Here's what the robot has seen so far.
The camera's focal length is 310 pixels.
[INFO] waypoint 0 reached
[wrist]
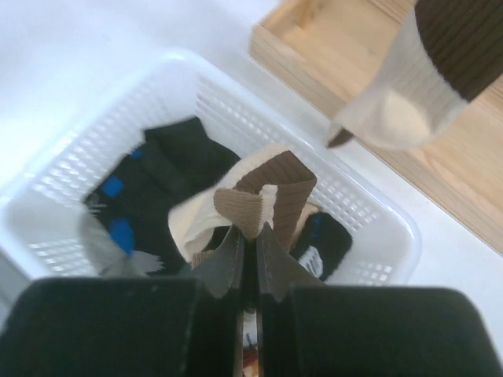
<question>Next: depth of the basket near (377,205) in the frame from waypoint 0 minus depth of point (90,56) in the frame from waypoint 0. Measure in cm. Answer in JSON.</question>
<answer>{"estimate_cm": -12.6}</answer>
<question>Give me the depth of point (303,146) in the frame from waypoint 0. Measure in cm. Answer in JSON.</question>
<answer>{"estimate_cm": 32.1}</answer>
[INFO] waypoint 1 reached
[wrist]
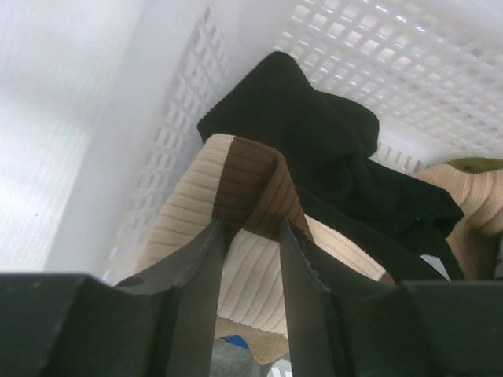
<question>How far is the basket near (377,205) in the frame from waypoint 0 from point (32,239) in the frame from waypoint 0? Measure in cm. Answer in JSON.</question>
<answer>{"estimate_cm": 33.5}</answer>
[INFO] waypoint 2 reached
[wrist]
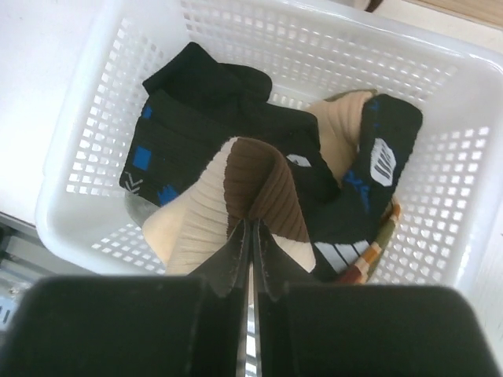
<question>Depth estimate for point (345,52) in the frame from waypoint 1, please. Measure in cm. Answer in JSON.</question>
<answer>{"estimate_cm": 17.4}</answer>
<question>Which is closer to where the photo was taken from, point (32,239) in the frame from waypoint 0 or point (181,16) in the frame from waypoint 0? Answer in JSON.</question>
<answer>{"estimate": "point (32,239) in the frame from waypoint 0"}</answer>
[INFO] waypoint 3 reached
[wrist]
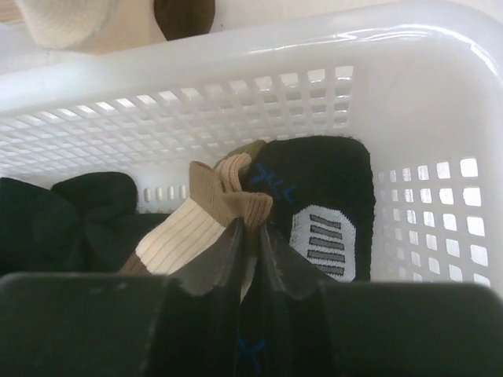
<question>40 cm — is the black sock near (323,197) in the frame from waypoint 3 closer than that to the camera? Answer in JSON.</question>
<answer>{"estimate": true}</answer>
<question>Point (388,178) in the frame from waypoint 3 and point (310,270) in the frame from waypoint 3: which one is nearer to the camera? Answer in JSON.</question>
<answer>{"estimate": "point (310,270) in the frame from waypoint 3"}</answer>
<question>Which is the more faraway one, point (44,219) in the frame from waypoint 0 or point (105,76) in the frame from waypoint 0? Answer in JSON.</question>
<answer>{"estimate": "point (105,76) in the frame from waypoint 0"}</answer>
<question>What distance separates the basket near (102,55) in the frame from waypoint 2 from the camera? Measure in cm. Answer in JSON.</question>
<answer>{"estimate_cm": 26.0}</answer>
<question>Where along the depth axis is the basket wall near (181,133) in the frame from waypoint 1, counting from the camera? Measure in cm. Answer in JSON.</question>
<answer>{"estimate_cm": 15.2}</answer>
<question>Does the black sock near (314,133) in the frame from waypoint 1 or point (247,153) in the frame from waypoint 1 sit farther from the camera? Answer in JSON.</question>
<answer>{"estimate": "black sock near (314,133) in the frame from waypoint 1"}</answer>
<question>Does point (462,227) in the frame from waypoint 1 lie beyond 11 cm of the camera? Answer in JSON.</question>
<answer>{"estimate": true}</answer>
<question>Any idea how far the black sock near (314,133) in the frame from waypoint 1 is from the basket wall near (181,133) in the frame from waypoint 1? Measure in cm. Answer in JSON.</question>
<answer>{"estimate_cm": 8.1}</answer>
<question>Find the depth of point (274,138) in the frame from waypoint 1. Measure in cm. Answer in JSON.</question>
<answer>{"estimate_cm": 18.2}</answer>
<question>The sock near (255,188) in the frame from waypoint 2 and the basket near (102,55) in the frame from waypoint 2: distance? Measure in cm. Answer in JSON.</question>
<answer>{"estimate_cm": 19.9}</answer>
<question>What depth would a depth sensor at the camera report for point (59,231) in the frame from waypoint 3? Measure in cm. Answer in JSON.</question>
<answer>{"estimate_cm": 20.3}</answer>
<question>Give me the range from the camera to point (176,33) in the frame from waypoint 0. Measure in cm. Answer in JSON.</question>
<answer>{"estimate_cm": 46.6}</answer>
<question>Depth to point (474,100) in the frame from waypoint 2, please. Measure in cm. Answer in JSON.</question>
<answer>{"estimate_cm": 25.8}</answer>
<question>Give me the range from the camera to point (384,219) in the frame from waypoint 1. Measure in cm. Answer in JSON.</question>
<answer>{"estimate_cm": 19.6}</answer>
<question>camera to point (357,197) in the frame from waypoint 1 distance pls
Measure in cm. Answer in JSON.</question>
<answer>{"estimate_cm": 19.5}</answer>
